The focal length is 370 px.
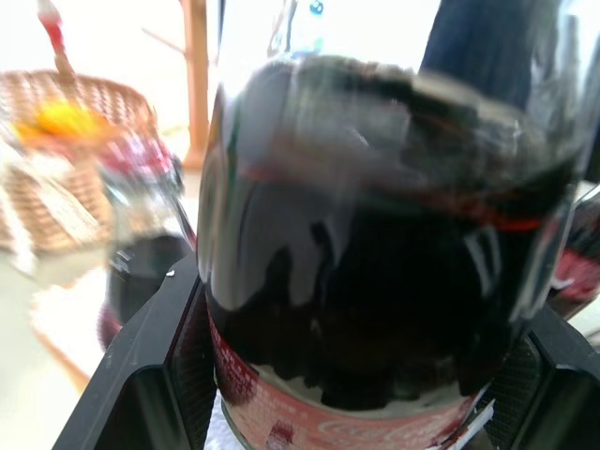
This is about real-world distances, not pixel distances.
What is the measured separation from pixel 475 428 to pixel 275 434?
0.119 feet

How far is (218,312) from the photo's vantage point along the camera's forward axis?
63 mm

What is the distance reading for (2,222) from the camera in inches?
12.67

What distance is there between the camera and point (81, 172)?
0.319 m

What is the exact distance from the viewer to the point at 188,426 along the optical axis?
65 millimetres

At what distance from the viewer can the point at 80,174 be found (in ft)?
1.052

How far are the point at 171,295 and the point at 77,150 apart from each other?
0.981 feet

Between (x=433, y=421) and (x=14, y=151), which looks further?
(x=14, y=151)

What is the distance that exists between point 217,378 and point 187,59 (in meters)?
0.484

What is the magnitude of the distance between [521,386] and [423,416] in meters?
0.019

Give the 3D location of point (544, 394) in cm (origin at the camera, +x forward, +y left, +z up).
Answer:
(6.0, -4.0, -2.8)

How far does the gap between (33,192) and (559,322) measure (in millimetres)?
368

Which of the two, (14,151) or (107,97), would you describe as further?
(107,97)

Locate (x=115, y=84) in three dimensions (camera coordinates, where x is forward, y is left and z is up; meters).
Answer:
(0.443, 0.223, 0.171)

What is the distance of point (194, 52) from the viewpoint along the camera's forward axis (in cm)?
46.1

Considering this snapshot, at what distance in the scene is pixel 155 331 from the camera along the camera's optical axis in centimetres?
6.4

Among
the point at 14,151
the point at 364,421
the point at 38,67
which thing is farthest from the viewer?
the point at 38,67

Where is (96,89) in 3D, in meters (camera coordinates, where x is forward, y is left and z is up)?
(0.444, 0.248, 0.166)

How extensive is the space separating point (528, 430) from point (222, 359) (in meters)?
0.055

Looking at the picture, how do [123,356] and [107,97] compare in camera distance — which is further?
[107,97]

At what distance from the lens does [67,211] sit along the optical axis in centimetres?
33.1

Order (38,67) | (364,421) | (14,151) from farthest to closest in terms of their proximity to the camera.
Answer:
(38,67)
(14,151)
(364,421)

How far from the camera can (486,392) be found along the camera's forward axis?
6.8 cm
